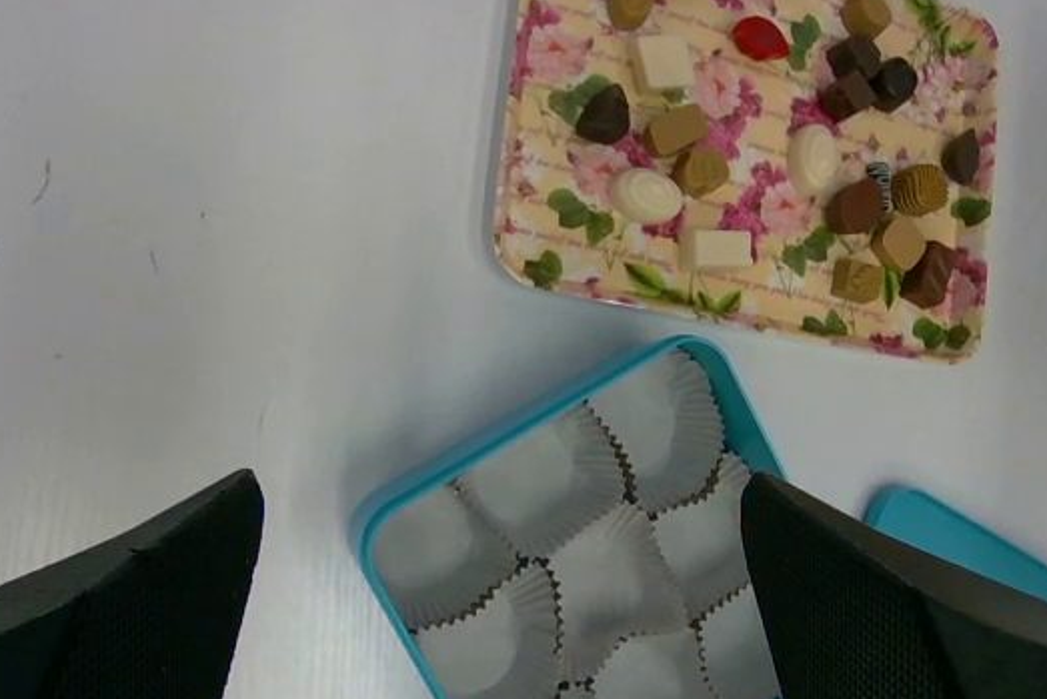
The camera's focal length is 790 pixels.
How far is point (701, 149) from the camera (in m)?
0.40
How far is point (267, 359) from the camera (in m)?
0.35
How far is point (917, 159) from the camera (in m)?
0.46
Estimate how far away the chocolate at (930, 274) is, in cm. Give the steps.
Actual size ≈ 3.7 cm
Edges: (916, 303), (946, 244)
Size in pixels = √((946 - 916)² + (303 - 244)²) = 66 px
Distance = focal length · actual size / size in pixels = 790 · 3.7 / 66 = 44.3 cm
